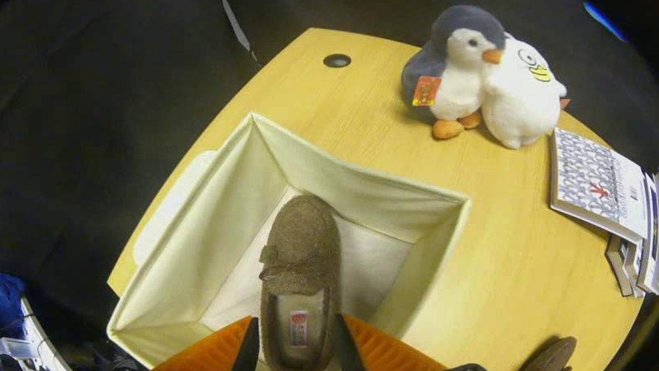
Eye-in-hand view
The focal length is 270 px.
Say the depth of the penguin plush located at <458, 70>. I need it in meters. The penguin plush located at <458, 70> has a depth from the camera of 0.32 m.
What's the camera depth reading for the cream fabric storage box located at <337, 176> (meters)? The distance from the camera to the cream fabric storage box located at <337, 176> is 0.24 m.
What's the distance to the wooden table located at <500, 261> from the camera position (meters)? The estimated depth of the wooden table located at <500, 261> from the camera is 0.31 m.
Find the real distance, not the image one, between the cream fabric storage box located at <337, 176> and the penguin plush located at <458, 70>. I need it in meters. The direct distance between the cream fabric storage box located at <337, 176> and the penguin plush located at <458, 70> works out to 0.27 m.
Identify the one closer to the camera: point <86, 235> or point <412, 189>. Between point <412, 189> and point <86, 235>, the nearer to the camera turns out to be point <412, 189>.
does point <109, 347> exceed 0.27 m in distance from the camera yes
Please report the distance between the lens and point <222, 320>. I need it in meters. The distance between the lens and point <222, 320> is 0.29 m.
